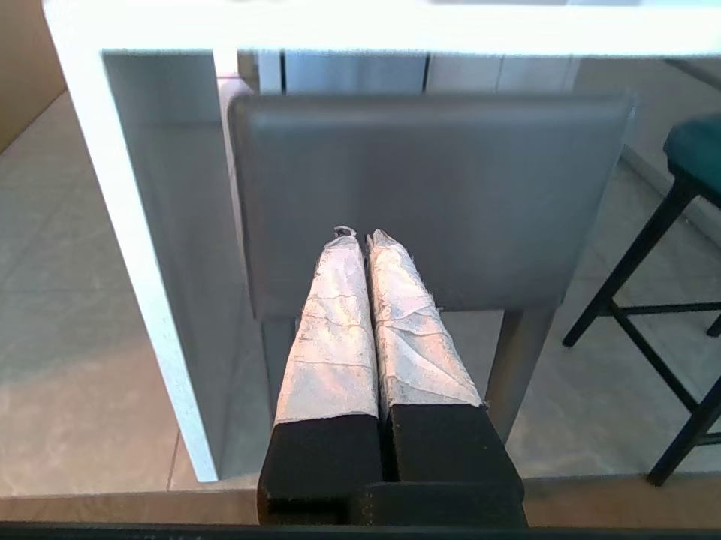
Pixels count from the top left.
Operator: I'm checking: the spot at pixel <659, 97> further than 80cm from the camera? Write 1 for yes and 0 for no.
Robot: 1
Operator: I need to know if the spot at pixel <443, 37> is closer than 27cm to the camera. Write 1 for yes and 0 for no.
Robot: 0
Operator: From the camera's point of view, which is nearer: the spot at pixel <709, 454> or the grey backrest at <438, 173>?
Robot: The grey backrest at <438, 173> is in front.
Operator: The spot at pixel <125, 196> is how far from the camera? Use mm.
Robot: Around 519mm.
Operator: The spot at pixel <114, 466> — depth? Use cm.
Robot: 96.4cm or so.
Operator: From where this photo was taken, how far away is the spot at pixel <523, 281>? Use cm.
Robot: It's roughly 59.4cm from the lens.
